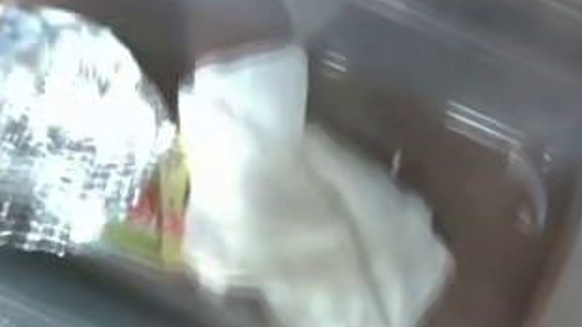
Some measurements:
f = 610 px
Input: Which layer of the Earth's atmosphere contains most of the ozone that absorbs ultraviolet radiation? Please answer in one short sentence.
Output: Most of that ozone is found in the stratosphere.
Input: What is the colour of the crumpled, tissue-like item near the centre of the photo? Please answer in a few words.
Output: White.
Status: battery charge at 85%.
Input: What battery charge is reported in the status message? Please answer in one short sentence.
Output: The reported battery charge is 85%.
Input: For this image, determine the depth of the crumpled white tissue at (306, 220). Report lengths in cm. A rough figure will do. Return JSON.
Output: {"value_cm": 21}
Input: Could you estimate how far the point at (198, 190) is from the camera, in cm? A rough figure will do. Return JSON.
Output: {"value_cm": 22}
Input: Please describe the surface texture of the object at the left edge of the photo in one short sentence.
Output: The surface is shiny and crinkled, with many bright reflections.
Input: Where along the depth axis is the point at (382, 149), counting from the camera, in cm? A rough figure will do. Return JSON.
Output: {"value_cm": 24}
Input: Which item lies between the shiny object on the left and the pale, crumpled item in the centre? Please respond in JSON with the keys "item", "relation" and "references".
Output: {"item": "small yellow, red and green printed item", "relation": "between", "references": ["shiny object on the left", "pale crumpled item in the centre"]}
